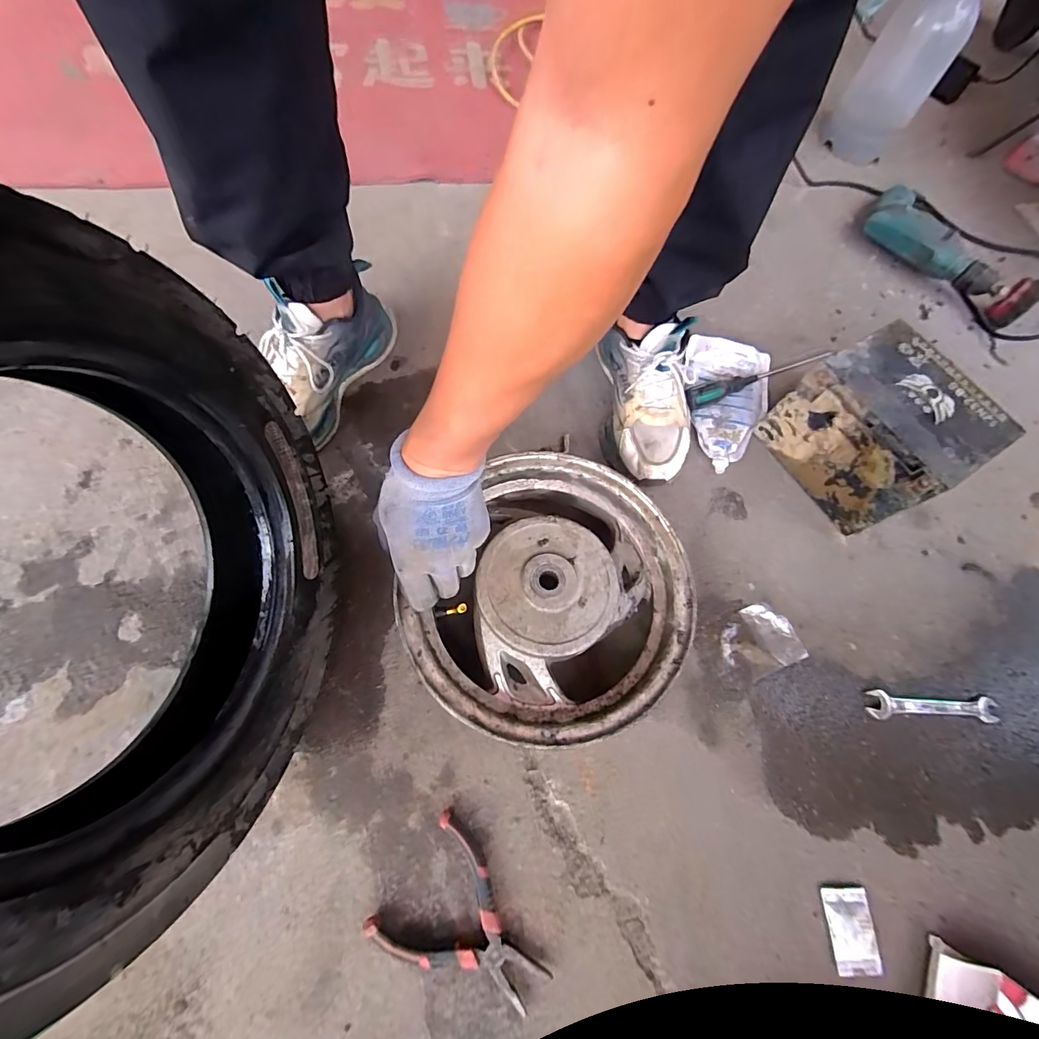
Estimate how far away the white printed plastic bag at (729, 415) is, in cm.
60.6
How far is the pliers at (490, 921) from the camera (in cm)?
36.1
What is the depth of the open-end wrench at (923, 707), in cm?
45.7
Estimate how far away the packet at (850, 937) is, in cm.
38.2
